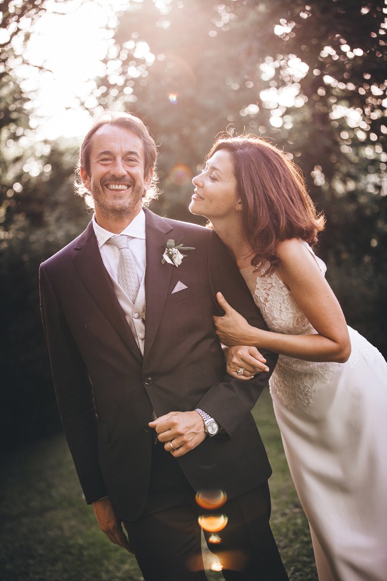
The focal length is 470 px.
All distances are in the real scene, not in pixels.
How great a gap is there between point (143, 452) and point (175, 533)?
414 mm

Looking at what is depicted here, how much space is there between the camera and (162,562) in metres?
2.21

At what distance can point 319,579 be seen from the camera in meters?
2.94

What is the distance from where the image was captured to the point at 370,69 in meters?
3.25

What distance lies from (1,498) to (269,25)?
6.19m

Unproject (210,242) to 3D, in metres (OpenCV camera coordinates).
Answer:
(0.09, -0.26, 2.52)

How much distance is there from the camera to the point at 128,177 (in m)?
2.49

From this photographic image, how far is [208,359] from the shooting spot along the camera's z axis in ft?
7.76

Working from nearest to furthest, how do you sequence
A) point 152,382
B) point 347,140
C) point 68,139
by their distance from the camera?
point 152,382 → point 347,140 → point 68,139

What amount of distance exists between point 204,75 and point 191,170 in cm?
167

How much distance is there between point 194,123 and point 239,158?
18.4 feet

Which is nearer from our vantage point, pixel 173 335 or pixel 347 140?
pixel 173 335

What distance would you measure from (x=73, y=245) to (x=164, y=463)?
121 cm

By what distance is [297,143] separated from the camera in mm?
7016

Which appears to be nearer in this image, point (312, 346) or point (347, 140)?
point (312, 346)

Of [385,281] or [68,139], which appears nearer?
[385,281]

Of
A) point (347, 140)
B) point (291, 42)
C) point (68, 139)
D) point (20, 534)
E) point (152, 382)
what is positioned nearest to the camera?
point (152, 382)

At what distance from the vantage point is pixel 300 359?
258 cm

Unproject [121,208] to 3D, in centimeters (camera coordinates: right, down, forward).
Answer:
(-38, -43, 246)

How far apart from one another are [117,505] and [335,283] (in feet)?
22.9

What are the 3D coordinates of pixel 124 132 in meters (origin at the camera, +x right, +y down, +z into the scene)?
(-0.38, -0.86, 2.56)

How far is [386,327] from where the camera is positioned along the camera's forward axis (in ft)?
26.6

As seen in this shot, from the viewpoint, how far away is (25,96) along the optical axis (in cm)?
639
